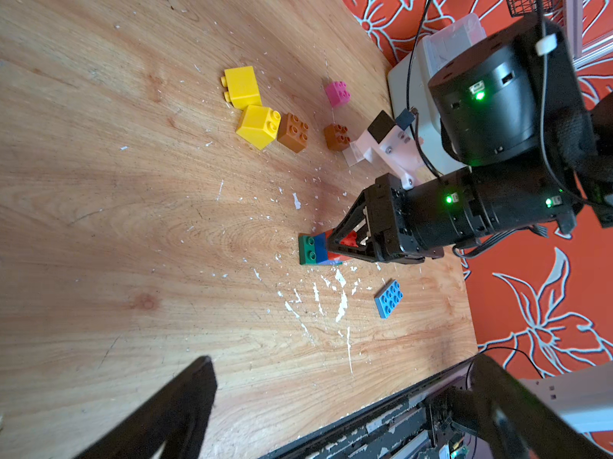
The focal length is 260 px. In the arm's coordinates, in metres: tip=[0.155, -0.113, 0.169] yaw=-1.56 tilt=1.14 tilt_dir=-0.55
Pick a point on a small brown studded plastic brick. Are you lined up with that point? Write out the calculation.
Small brown studded plastic brick: pixel (335, 131)
Going straight down, the gripper lands at: (178, 353)
Error right in the image ≈ 0.144 m
Error up in the image ≈ 0.277 m
Image right, in the arm's axes = (cos(yaw), sin(yaw)) = (cos(-1.56), sin(-1.56)) = (0.011, -1.000)
Image up, in the arm's axes = (-sin(yaw), cos(yaw)) = (1.000, 0.011)
Move = error right * image right + error up * image up = 0.144 * (0.011, -1.000) + 0.277 * (1.000, 0.011) = (0.279, -0.141) m
Goal = tip + move = (0.155, -0.113) + (0.279, -0.141) = (0.434, -0.254) m
Length of the move = sqrt(0.279^2 + (-0.141)^2) = 0.313 m
Lined up (within 0.02 m)? 0.313 >= 0.02, so no
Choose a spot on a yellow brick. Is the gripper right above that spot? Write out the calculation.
Yellow brick: pixel (258, 125)
Going straight down, the gripper lands at: (178, 353)
Error right in the image ≈ 0.021 m
Error up in the image ≈ 0.201 m
Image right, in the arm's axes = (cos(yaw), sin(yaw)) = (cos(-1.56), sin(-1.56)) = (0.011, -1.000)
Image up, in the arm's axes = (-sin(yaw), cos(yaw)) = (1.000, 0.011)
Move = error right * image right + error up * image up = 0.021 * (0.011, -1.000) + 0.201 * (1.000, 0.011) = (0.201, -0.019) m
Goal = tip + move = (0.155, -0.113) + (0.201, -0.019) = (0.356, -0.132) m
Length of the move = sqrt(0.201^2 + (-0.019)^2) = 0.202 m
Lined up (within 0.02 m)? 0.202 >= 0.02, so no
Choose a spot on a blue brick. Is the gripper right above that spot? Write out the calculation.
Blue brick: pixel (389, 297)
Going straight down, the gripper lands at: (178, 353)
Error right in the image ≈ 0.281 m
Error up in the image ≈ 0.066 m
Image right, in the arm's axes = (cos(yaw), sin(yaw)) = (cos(-1.56), sin(-1.56)) = (0.011, -1.000)
Image up, in the arm's axes = (-sin(yaw), cos(yaw)) = (1.000, 0.011)
Move = error right * image right + error up * image up = 0.281 * (0.011, -1.000) + 0.066 * (1.000, 0.011) = (0.069, -0.280) m
Goal = tip + move = (0.155, -0.113) + (0.069, -0.280) = (0.224, -0.393) m
Length of the move = sqrt(0.069^2 + (-0.280)^2) = 0.288 m
Lined up (within 0.02 m)? 0.288 >= 0.02, so no
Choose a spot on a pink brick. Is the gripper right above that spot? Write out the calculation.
Pink brick: pixel (338, 93)
Going straight down, the gripper lands at: (178, 353)
Error right in the image ≈ 0.148 m
Error up in the image ≈ 0.352 m
Image right, in the arm's axes = (cos(yaw), sin(yaw)) = (cos(-1.56), sin(-1.56)) = (0.011, -1.000)
Image up, in the arm's axes = (-sin(yaw), cos(yaw)) = (1.000, 0.011)
Move = error right * image right + error up * image up = 0.148 * (0.011, -1.000) + 0.352 * (1.000, 0.011) = (0.354, -0.144) m
Goal = tip + move = (0.155, -0.113) + (0.354, -0.144) = (0.509, -0.257) m
Length of the move = sqrt(0.354^2 + (-0.144)^2) = 0.382 m
Lined up (within 0.02 m)? 0.382 >= 0.02, so no
